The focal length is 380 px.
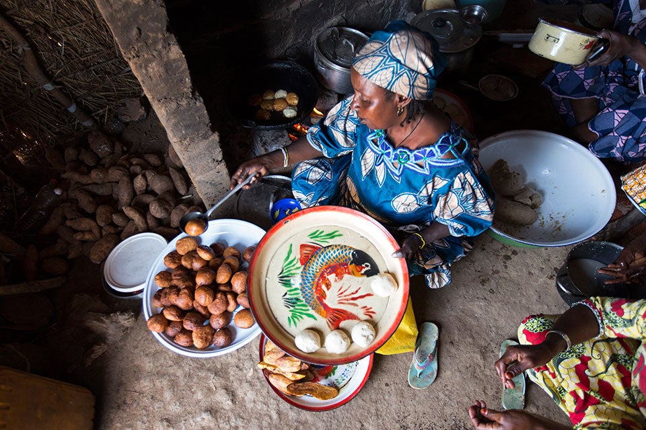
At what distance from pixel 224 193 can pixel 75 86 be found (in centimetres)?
149

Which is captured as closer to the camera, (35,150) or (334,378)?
(334,378)

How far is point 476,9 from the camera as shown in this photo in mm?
3197

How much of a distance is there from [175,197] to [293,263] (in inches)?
57.2

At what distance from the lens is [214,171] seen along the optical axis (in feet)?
8.05

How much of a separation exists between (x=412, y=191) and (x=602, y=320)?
41.2 inches

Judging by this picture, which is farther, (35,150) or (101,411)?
(35,150)

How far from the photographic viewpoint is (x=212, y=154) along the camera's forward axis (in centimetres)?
233

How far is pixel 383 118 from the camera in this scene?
1566 millimetres

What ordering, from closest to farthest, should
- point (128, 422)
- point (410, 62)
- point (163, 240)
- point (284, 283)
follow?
point (410, 62) → point (284, 283) → point (128, 422) → point (163, 240)

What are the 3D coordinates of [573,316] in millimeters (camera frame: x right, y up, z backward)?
(1173, -477, -1772)

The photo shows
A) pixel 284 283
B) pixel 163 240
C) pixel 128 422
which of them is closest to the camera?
pixel 284 283

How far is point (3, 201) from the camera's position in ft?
9.08

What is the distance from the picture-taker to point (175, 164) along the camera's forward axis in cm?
299

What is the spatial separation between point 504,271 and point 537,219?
48 centimetres

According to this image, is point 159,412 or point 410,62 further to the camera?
point 159,412

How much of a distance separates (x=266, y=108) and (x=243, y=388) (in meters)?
2.00

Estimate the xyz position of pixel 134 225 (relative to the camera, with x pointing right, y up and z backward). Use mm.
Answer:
(-1363, -75, -2736)

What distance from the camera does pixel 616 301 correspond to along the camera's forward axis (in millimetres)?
1725

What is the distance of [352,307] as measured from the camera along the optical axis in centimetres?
181

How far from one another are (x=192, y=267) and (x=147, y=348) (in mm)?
621

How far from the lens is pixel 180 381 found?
2348mm

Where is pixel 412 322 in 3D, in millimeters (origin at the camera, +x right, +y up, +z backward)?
(550, -666, -2338)
